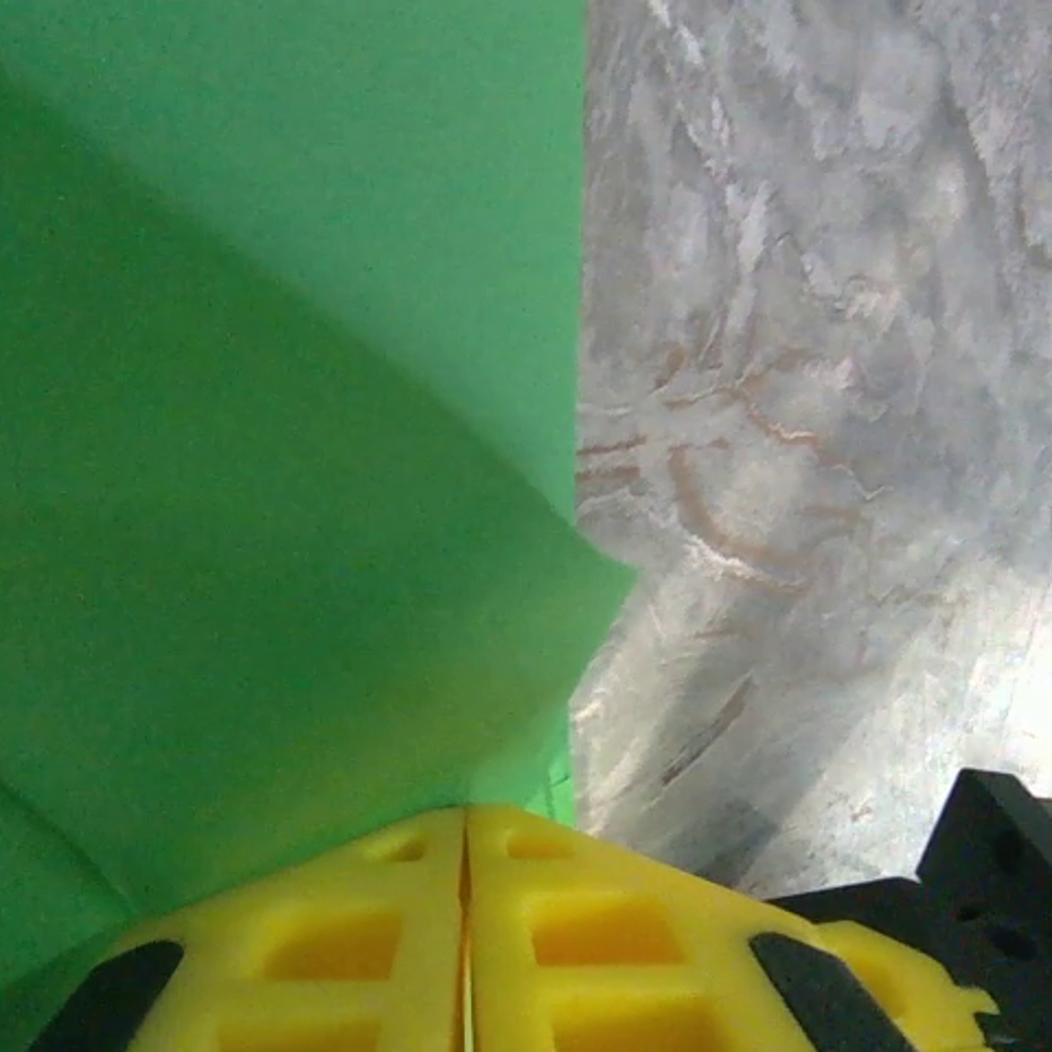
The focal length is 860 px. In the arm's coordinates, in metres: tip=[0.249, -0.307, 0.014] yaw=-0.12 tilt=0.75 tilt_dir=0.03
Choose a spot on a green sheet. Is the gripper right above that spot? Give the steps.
Green sheet: pixel (150, 579)
Going straight down, the gripper lands at: (456, 850)
Offset right in the image ≈ -0.030 m
Offset up in the image ≈ 0.041 m
Image right, in the arm's axes = (cos(yaw), sin(yaw)) = (cos(-0.12), sin(-0.12)) = (0.993, -0.120)
Image up, in the arm's axes = (-sin(yaw), cos(yaw)) = (0.120, 0.993)
Move = offset right × image right + offset up × image up = -0.030 × (0.993, -0.120) + 0.041 × (0.120, 0.993) = (-0.025, 0.044) m
Target = tip + move = (0.249, -0.307) + (-0.025, 0.044) = (0.224, -0.263) m
Distance to move = √((-0.025)² + 0.044²) = 0.051 m
Lined up (within 0.02 m)? 0.051 ≥ 0.02, so no
